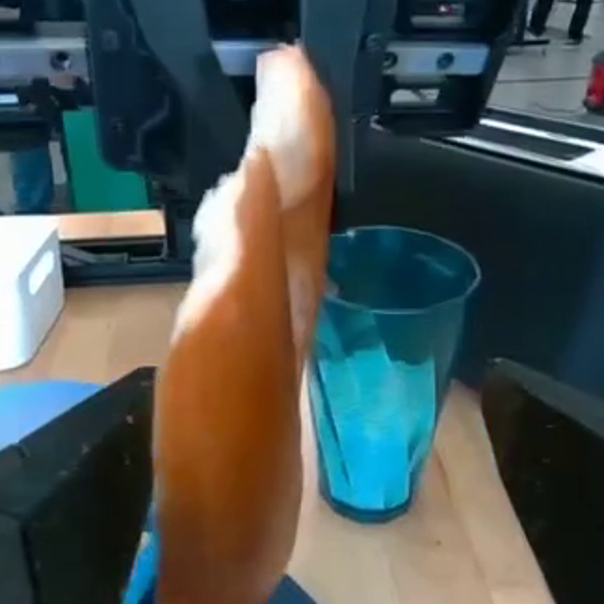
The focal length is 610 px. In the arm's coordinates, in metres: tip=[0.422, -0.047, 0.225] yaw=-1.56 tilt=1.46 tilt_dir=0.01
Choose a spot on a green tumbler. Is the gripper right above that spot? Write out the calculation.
Green tumbler: at (387, 376)
Where the gripper would land: below the picture
Gap right in the picture ≈ 0.052 m
Gap up in the picture ≈ 0.154 m
Picture right, in the arm's axes = (cos(yaw), sin(yaw)) = (cos(-1.56), sin(-1.56)) = (0.011, -1.000)
Picture up, in the arm's axes = (-sin(yaw), cos(yaw)) = (1.000, 0.011)
Move = gap right × picture right + gap up × picture up = 0.052 × (0.011, -1.000) + 0.154 × (1.000, 0.011) = (0.155, -0.050) m
Target = tip + move = (0.422, -0.047) + (0.155, -0.050) = (0.577, -0.097) m
Distance to move = √(0.155² + (-0.050)²) = 0.163 m
Lined up (within 0.02 m)? 0.163 ≥ 0.02, so no
